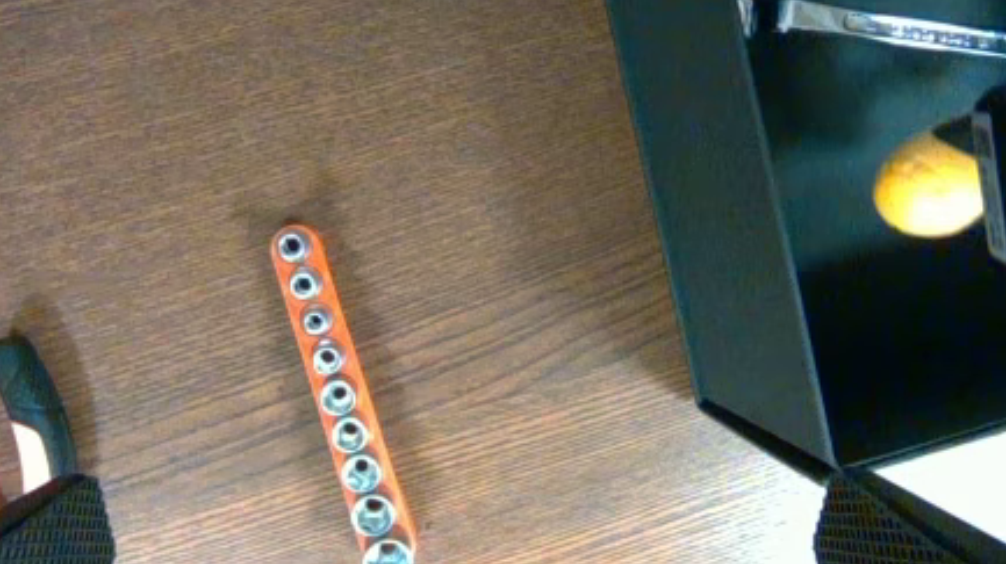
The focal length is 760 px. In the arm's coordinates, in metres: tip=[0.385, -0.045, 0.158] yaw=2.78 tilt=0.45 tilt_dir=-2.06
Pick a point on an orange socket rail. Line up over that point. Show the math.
Orange socket rail: at (382, 521)
Where the gripper would land: (436, 338)
Gap right in the image ≈ -0.017 m
Gap up in the image ≈ -0.056 m
Image right, in the arm's axes = (cos(yaw), sin(yaw)) = (cos(2.78), sin(2.78)) = (-0.935, 0.354)
Image up, in the arm's axes = (-sin(yaw), cos(yaw)) = (-0.354, -0.935)
Move = gap right × image right + gap up × image up = -0.017 × (-0.935, 0.354) + (-0.056) × (-0.354, -0.935) = (0.036, 0.046) m
Goal = tip + move = (0.385, -0.045) + (0.036, 0.046) = (0.421, 0.001) m
Length of the move = √(0.036² + 0.046²) = 0.058 m
Lined up before the move (within 0.02 m)? 0.058 ≥ 0.02, so no
